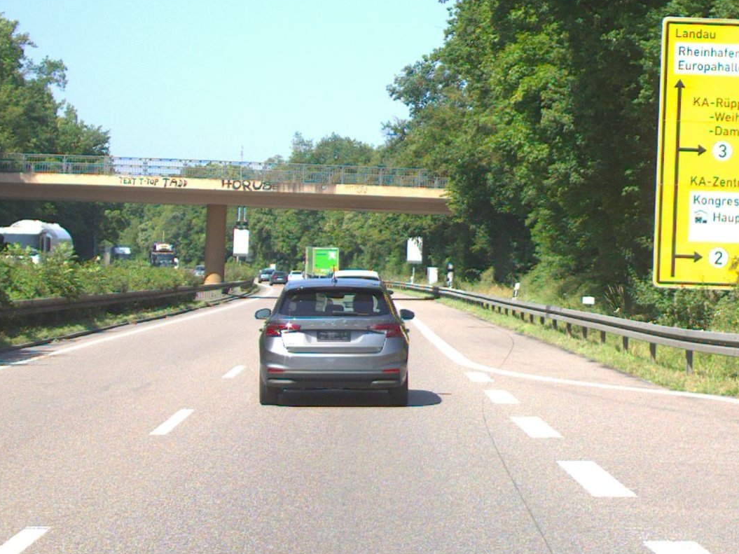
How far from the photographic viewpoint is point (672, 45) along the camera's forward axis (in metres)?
49.7

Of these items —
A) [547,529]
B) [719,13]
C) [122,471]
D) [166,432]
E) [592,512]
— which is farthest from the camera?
[719,13]

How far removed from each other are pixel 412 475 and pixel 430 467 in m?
0.55

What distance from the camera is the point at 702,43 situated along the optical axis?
47.1 metres

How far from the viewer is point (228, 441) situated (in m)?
21.3

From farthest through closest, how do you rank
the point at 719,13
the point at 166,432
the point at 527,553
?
the point at 719,13
the point at 166,432
the point at 527,553

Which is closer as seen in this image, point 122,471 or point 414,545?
point 414,545

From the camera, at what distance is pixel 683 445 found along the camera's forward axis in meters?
21.2

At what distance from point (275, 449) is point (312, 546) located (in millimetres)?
7253

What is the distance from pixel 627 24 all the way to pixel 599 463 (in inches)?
1423

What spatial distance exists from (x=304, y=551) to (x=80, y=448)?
25.2ft

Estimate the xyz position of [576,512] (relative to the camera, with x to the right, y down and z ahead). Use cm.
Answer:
(132, 149, 1530)

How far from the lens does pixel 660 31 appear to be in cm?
5044

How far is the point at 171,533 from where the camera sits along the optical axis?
13887 mm

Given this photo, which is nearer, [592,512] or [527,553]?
[527,553]

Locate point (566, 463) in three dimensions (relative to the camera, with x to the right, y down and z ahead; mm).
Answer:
(1584, 1488, 19308)

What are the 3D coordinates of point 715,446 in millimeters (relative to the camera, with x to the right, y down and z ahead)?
(3050, 1482, 21097)

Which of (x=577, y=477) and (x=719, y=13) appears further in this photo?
(x=719, y=13)

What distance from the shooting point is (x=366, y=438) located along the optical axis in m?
21.8

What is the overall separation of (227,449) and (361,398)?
7.75 meters

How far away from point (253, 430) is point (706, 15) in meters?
29.2

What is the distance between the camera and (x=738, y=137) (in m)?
47.1

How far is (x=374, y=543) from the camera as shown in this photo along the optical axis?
13483 millimetres
